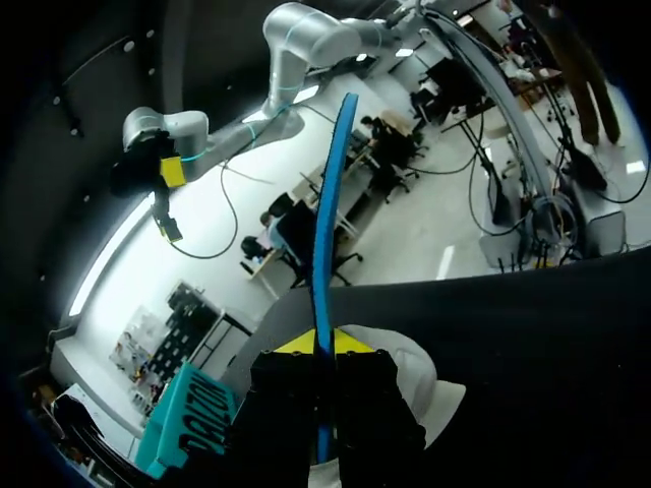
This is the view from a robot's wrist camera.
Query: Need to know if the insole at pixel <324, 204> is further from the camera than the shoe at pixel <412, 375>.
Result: No.
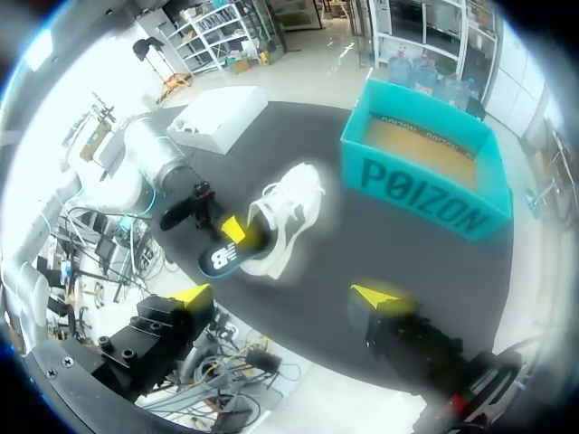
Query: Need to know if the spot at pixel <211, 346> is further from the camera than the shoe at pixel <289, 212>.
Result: Yes.
